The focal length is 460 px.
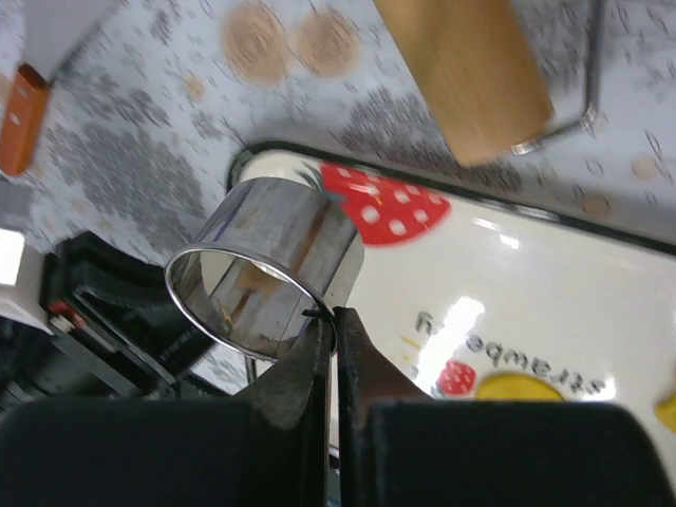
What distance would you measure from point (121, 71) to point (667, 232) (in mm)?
303

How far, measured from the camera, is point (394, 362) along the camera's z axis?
1.015 feet

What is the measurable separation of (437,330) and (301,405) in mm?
215

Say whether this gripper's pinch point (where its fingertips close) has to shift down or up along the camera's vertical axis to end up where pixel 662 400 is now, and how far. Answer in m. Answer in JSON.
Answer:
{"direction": "down", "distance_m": 0.056}

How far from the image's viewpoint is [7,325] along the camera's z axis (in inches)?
10.58

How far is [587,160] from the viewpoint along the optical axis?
0.190 metres

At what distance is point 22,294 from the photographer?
22.9 centimetres

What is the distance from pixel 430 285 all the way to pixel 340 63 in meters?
0.127

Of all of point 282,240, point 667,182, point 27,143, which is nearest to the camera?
point 282,240

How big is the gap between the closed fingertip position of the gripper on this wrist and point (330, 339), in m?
0.037

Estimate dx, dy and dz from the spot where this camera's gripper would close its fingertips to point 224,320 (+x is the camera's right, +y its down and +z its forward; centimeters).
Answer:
(-4.0, 0.4, 1.4)

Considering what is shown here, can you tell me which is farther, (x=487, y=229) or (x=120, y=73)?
(x=120, y=73)

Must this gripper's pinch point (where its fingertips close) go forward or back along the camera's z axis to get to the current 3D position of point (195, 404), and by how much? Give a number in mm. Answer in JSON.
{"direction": "back", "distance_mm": 115}

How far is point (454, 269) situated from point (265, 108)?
134mm

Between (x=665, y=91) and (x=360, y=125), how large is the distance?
125 millimetres

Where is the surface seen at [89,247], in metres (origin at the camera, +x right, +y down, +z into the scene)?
(-0.147, -0.003, 0.268)

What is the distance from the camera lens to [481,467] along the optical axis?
31mm

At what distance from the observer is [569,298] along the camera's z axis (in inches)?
8.85

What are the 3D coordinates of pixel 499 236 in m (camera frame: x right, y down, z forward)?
(0.079, -0.008, 0.224)

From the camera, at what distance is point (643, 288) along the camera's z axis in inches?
8.08

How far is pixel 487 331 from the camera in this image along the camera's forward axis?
0.259 metres

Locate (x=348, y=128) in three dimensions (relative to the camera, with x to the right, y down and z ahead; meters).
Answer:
(0.005, -0.063, 0.232)

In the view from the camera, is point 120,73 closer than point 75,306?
No

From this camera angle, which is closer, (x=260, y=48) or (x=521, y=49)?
(x=521, y=49)

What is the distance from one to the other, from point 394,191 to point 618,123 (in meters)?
0.101

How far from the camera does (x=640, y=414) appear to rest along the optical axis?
0.243 metres

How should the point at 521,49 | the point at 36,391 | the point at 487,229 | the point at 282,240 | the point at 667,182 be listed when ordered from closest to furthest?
1. the point at 282,240
2. the point at 521,49
3. the point at 667,182
4. the point at 487,229
5. the point at 36,391
